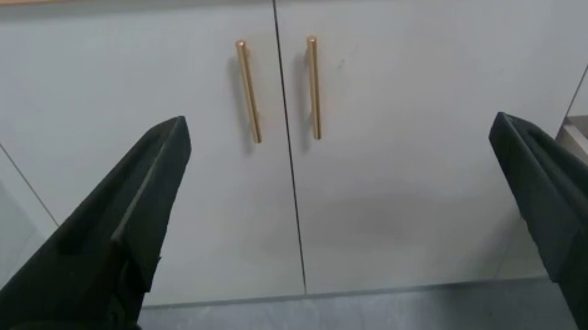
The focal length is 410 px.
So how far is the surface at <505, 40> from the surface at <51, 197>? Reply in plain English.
Looks like 739 mm.
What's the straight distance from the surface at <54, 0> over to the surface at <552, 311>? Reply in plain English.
Roughly 1098 mm.
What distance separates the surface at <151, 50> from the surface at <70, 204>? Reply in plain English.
About 355 mm, straight-line.
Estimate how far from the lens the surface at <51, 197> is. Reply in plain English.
It's 700 mm away.
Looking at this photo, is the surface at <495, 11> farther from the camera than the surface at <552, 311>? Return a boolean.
false
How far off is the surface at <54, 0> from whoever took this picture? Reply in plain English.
454 mm, roughly.
